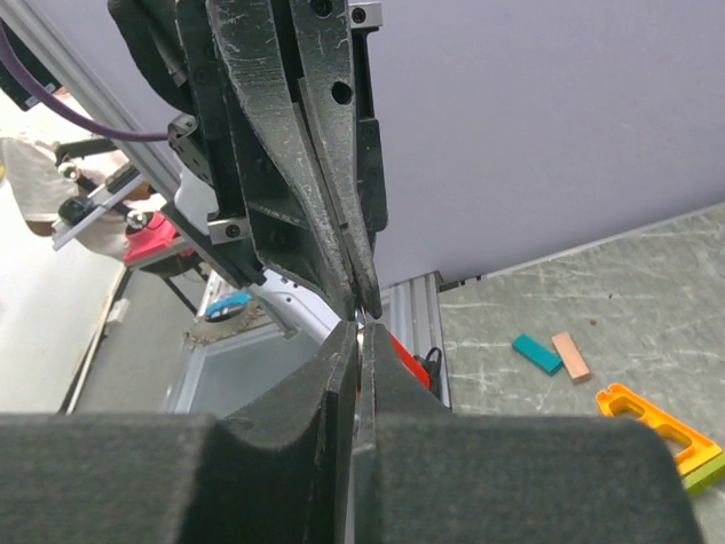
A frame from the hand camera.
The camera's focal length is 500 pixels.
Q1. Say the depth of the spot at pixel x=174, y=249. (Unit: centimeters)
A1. 139.1 centimeters

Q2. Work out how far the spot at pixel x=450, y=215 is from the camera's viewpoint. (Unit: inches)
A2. 32.1 inches

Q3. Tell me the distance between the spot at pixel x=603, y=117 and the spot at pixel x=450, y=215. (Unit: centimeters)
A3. 26.6 centimeters

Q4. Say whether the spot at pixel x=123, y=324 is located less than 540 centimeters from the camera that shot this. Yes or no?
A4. yes

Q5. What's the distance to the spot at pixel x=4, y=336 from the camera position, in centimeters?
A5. 239.4 centimeters

